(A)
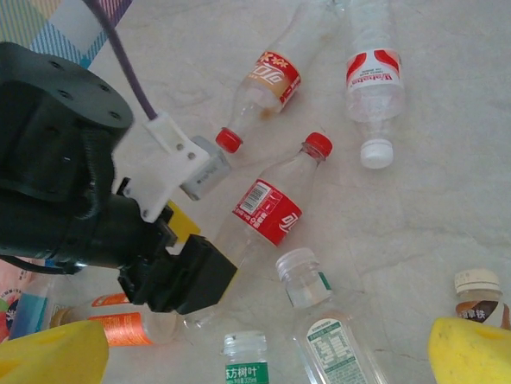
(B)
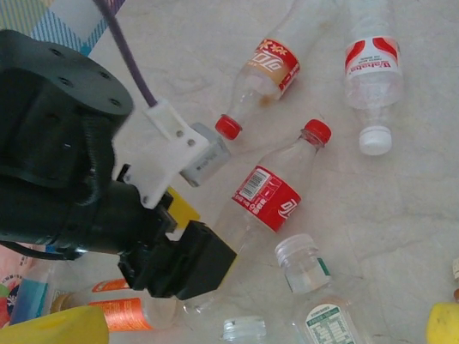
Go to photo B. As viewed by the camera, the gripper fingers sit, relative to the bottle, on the left.
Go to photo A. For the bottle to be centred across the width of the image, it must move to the left.
